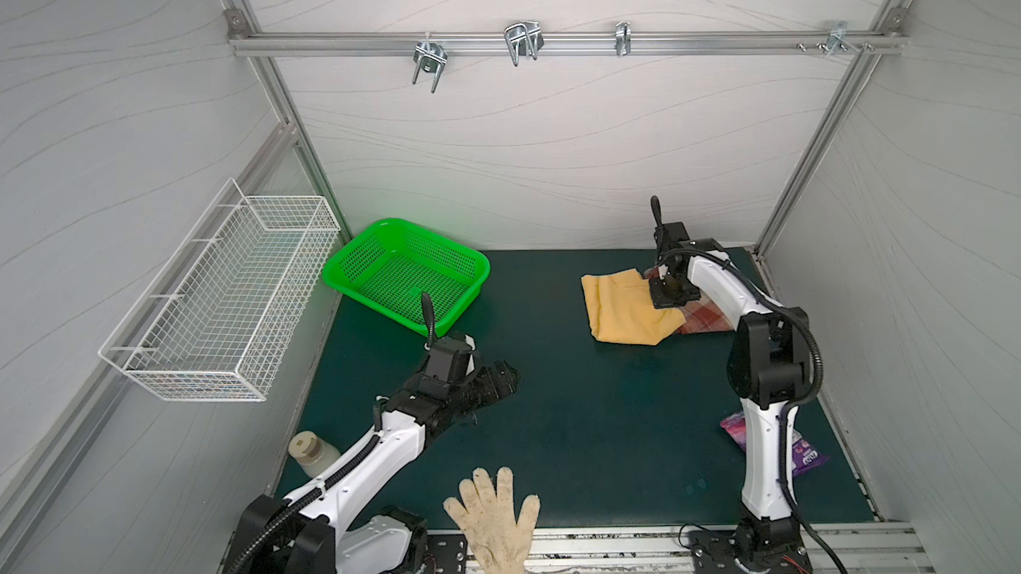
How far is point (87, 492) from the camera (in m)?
0.532
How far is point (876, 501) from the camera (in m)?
0.864
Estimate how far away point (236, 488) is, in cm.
78.7
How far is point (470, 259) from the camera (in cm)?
111.9
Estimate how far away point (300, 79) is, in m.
0.884
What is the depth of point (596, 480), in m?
0.844
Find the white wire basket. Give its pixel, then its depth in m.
(206, 323), 0.683 m
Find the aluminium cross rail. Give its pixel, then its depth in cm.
(241, 43), 78.5 cm
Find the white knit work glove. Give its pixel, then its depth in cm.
(500, 537), 76.7 cm
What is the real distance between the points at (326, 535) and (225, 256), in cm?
54.3
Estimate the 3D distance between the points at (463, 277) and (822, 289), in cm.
85.7
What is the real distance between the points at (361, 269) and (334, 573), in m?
0.854
